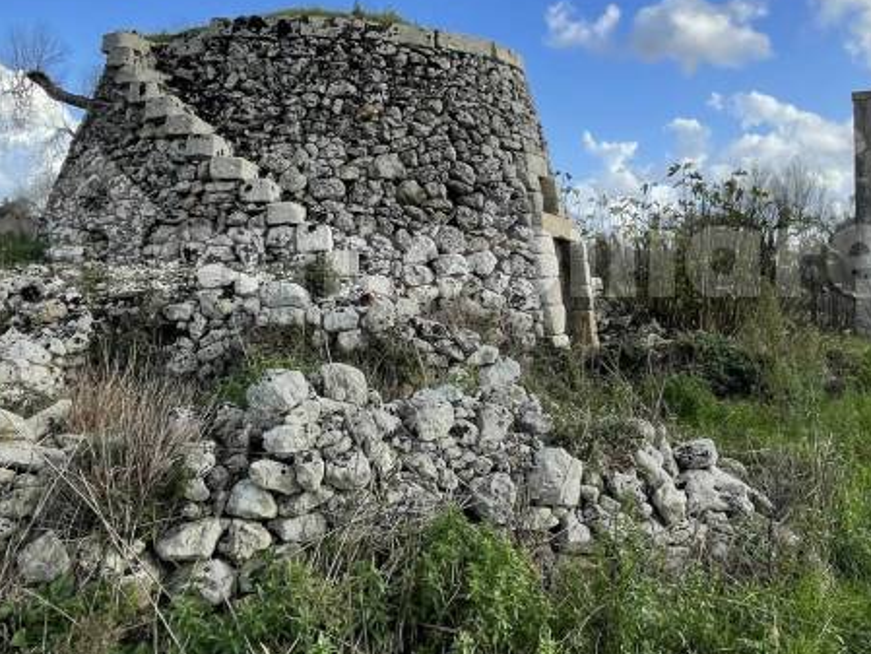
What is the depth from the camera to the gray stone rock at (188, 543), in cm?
356.4
